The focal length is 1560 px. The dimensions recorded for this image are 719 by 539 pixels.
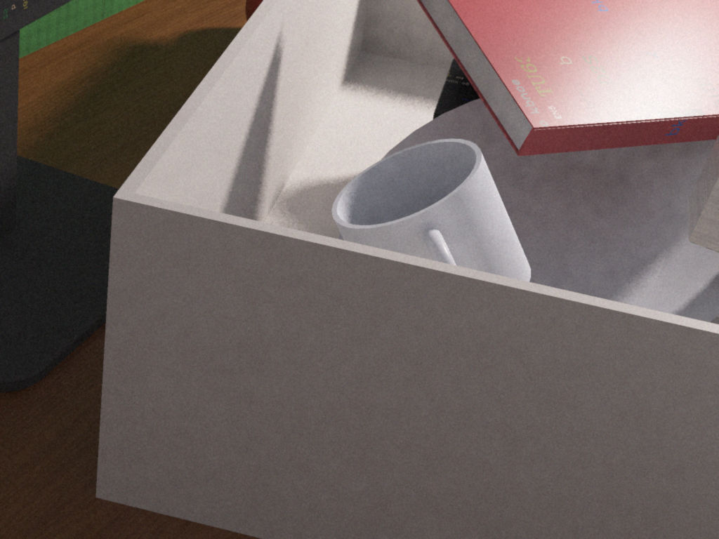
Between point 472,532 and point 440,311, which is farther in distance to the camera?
point 472,532

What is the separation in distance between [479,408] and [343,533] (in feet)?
0.337

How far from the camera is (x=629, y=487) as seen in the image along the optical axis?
699 millimetres

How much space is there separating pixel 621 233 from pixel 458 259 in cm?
17.5

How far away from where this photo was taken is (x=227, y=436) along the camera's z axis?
733mm

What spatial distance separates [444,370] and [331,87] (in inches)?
19.99

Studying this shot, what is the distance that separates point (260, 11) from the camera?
34.65 inches

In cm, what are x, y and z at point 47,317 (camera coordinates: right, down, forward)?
(-17.5, 2.7, 87.8)

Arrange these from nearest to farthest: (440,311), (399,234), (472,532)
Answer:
(440,311) < (472,532) < (399,234)

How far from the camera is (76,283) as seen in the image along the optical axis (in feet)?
2.990

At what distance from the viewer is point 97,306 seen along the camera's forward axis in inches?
35.18

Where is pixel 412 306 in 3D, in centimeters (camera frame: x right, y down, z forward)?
(2.3, 1.6, 67.7)

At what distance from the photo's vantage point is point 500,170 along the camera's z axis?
100.6 cm

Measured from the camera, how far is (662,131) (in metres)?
0.917

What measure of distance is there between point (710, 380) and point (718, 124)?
0.314m

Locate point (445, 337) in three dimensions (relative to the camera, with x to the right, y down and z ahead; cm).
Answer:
(3.7, 3.0, 68.1)

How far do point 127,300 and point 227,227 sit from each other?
6.5 centimetres

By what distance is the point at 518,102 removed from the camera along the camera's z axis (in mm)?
867

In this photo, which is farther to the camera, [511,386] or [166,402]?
[166,402]

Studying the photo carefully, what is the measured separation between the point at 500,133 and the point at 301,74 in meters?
0.136

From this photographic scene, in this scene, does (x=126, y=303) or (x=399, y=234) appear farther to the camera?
(x=399, y=234)

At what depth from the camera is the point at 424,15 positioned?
4.079 feet

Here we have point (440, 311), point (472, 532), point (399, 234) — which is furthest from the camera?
point (399, 234)
